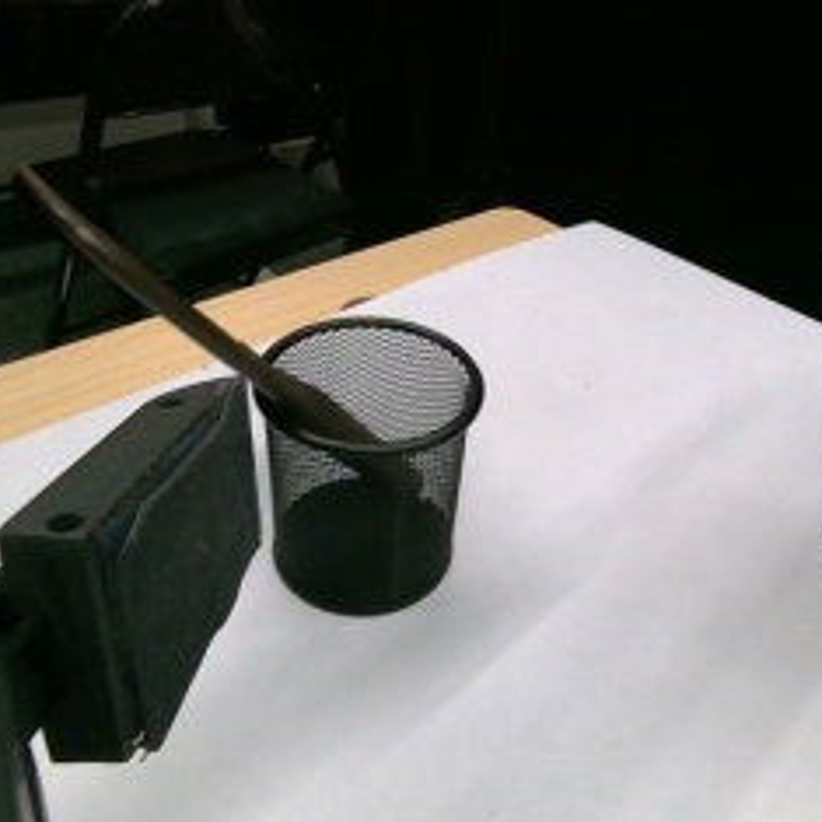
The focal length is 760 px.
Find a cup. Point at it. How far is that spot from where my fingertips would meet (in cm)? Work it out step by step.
Where the fingertips would meet: at (563, 433), depth ≈ 11.2 cm
Cup: at (365, 498), depth ≈ 28.5 cm
Forward = object depth − fingertip depth = 28.5 − 11.2 = 17.3 cm
Right of the fingertips ≈ -5.9 cm
Down from the fingertips ≈ 2.7 cm
Straight-line distance = √(forward² + right² + down²) = √(17.3² + (-5.9)² + 2.7²) = 18.5 cm
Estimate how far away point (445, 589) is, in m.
0.35
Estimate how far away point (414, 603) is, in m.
0.34
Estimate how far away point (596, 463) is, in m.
0.43
